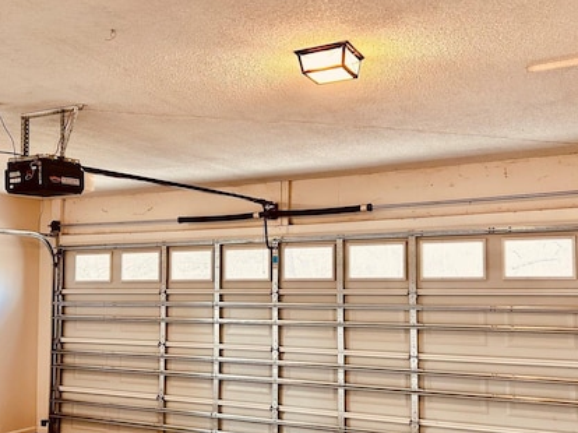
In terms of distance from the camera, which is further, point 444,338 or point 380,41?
point 444,338

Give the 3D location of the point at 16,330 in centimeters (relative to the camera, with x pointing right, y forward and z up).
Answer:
(-313, 680, -130)

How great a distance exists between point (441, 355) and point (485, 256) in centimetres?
90

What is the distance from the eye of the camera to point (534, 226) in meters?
5.05

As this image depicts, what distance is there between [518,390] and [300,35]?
11.9 feet

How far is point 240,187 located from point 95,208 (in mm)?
1865

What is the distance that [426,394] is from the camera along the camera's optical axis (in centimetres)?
523

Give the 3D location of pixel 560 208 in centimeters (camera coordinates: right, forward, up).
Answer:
(212, 501, 5)

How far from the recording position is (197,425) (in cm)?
612

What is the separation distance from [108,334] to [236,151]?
10.1ft

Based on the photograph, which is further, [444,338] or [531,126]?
[444,338]

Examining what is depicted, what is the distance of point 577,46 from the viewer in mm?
2819

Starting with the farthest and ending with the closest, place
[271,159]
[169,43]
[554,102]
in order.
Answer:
[271,159], [554,102], [169,43]

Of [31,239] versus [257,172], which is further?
[31,239]

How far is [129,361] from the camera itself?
21.4 feet

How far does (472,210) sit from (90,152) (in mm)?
3182

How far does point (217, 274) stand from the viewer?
6.21 meters

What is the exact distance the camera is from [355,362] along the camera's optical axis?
556 cm

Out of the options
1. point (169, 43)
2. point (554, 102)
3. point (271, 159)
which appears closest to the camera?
point (169, 43)

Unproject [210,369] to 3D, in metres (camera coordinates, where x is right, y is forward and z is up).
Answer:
(-0.80, 6.16, -1.56)

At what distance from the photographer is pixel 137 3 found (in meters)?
2.29

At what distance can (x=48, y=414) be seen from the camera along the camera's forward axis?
22.5 ft

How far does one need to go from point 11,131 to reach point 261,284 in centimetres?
284
